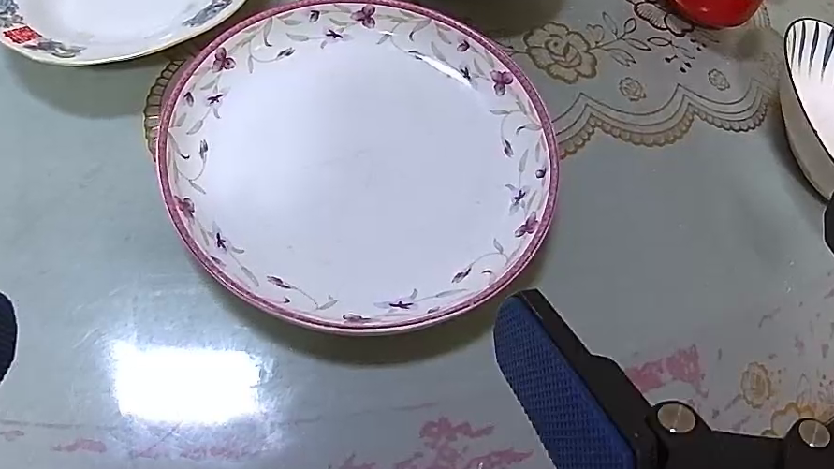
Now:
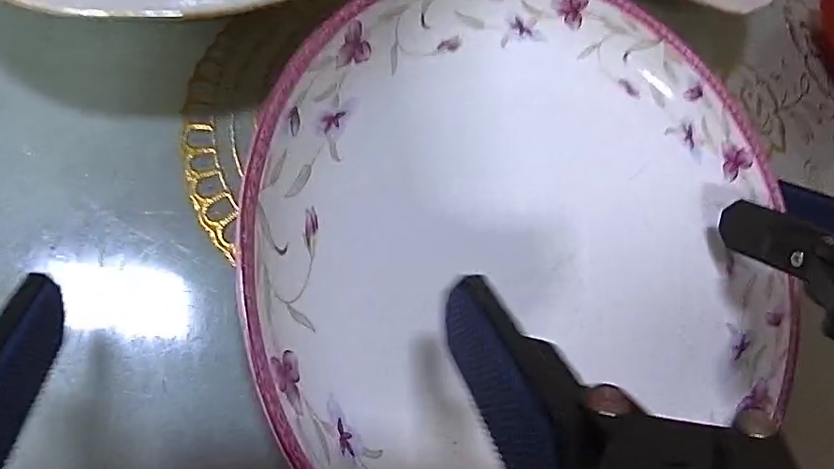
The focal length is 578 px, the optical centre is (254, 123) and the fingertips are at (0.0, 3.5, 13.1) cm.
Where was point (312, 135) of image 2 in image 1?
[201, 106]
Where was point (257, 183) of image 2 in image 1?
[167, 125]
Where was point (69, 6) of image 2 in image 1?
[78, 60]
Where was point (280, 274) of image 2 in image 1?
[185, 167]
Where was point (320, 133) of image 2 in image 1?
[207, 105]
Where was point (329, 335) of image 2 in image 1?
[213, 194]
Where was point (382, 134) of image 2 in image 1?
[247, 102]
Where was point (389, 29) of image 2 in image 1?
[244, 49]
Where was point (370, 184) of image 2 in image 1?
[238, 127]
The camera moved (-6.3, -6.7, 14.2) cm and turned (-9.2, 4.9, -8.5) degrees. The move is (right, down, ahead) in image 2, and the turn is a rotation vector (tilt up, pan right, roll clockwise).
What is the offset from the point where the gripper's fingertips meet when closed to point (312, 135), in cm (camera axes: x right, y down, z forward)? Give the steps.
Same point in image 1: (201, 106)
Lens distortion: small
With the camera's turn undone = (201, 106) rotated by (9.2, -4.9, 8.5) degrees = (159, 0)
Shift in x = 159 - 312 = -153 px
Pixels from centre = 159 - 254 = -95 px
Depth = (focal length × move right - pixels from centre × move ahead) / shift = (578 × (-6.3) - (-95) × 14.2) / (-153) = (-3641.4 - (-1349)) / (-153) = -2292.4 / (-153) = 15.0 cm
Right of the camera = (x - centre x) × depth / focal length = (312 - 254) × 15.0 / 578 = 1.5 cm
Down from the camera = (y - centre y) × depth / focal length = (135 - 123) × 15.0 / 578 = 0.3 cm
From the fingertips = (right, down, depth) - fingertips = (1.5, 0.3, 15.0) - (0.0, 3.5, 13.1) = (1.5, -3.2, 1.9) cm
Would the fingertips close on that exact spot? no
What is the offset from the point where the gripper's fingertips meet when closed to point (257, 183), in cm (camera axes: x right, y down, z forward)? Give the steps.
Same point in image 1: (167, 125)
Lens distortion: small
With the camera's turn undone = (167, 125) rotated by (9.2, -4.9, 8.5) degrees = (122, 14)
Shift in y = 14 - 183 = -169 px
Pixels from centre = 14 - 123 = -109 px
Depth = (focal length × move down - pixels from centre × move ahead) / shift = (578 × (-6.7) - (-109) × 14.2) / (-169) = (-3872.6 - (-1547.8)) / (-169) = -2324.8 / (-169) = 13.8 cm
Right of the camera = (x - centre x) × depth / focal length = (257 - 254) × 13.8 / 578 = 0.1 cm
Down from the camera = (y - centre y) × depth / focal length = (183 - 123) × 13.8 / 578 = 1.4 cm
From the fingertips = (right, down, depth) - fingertips = (0.1, 1.4, 13.8) - (0.0, 3.5, 13.1) = (0.1, -2.1, 0.7) cm
Would the fingertips close on that exact spot? no
